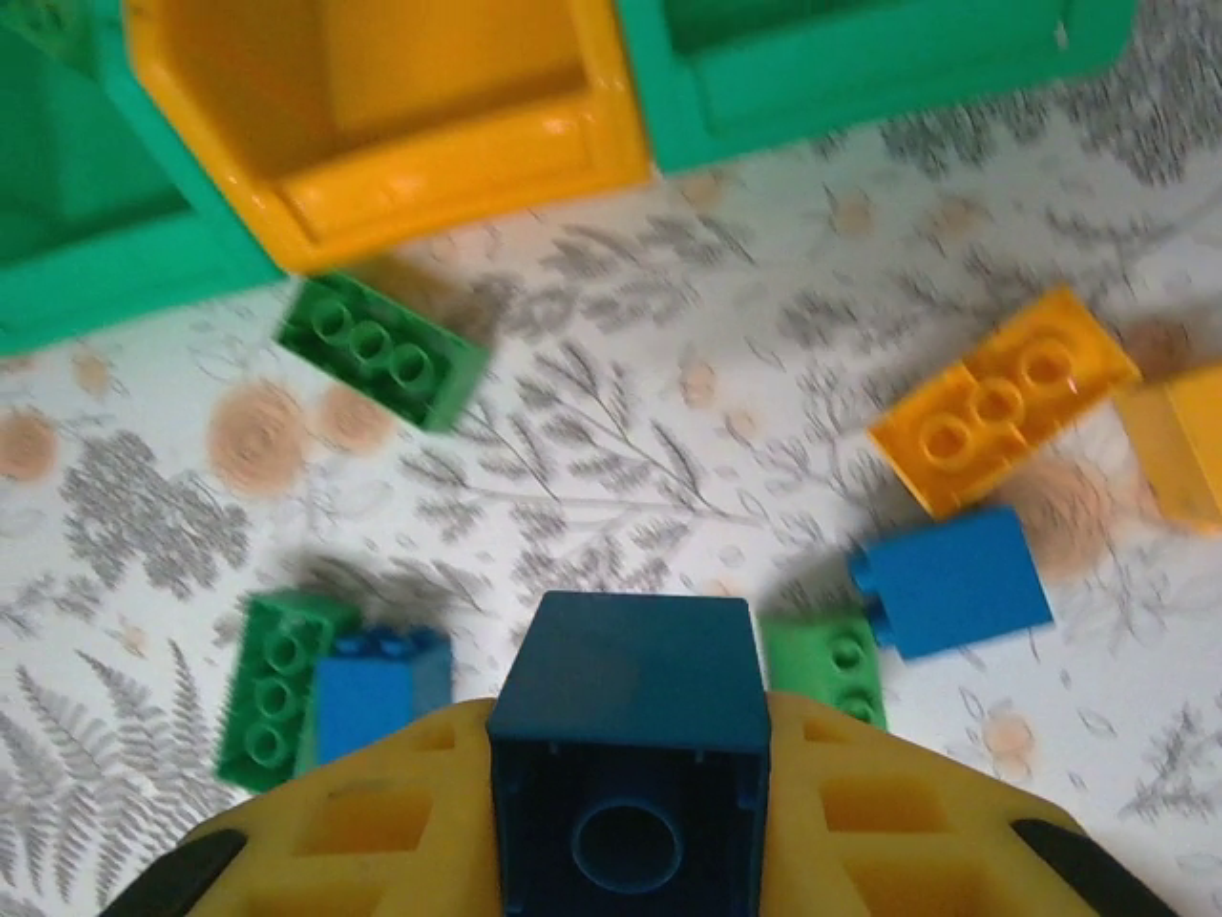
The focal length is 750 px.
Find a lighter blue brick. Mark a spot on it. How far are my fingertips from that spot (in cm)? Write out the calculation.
Where the fingertips would meet: pixel (626, 742), depth ~ 9.3 cm
Lighter blue brick: pixel (953, 583), depth ~ 19.1 cm
Forward = object depth - fingertip depth = 19.1 - 9.3 = 9.8 cm
Right of the fingertips ~ 8.6 cm
Down from the fingertips ~ -0.3 cm
Total distance = sqrt(forward**2 + right**2 + down**2) = sqrt(9.8**2 + 8.6**2 + (-0.3)**2) = 13.0 cm
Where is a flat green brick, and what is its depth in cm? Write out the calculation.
Pixel: (379, 348)
Edge pixels: (293, 302), (467, 397)
Span in pixels = sqrt((467 - 293)**2 + (397 - 302)**2) = 198 px
Physical span ~ 6.6 cm
Distance = focal length * physical span / span in pixels = 750 * 6.6 / 198 = 25.0 cm
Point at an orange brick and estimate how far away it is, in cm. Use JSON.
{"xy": [993, 400], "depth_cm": 20.2}
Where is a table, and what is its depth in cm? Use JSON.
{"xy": [631, 423], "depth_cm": 24.2}
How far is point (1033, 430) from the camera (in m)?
0.199
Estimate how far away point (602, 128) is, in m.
0.198
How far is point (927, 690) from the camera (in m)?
0.222
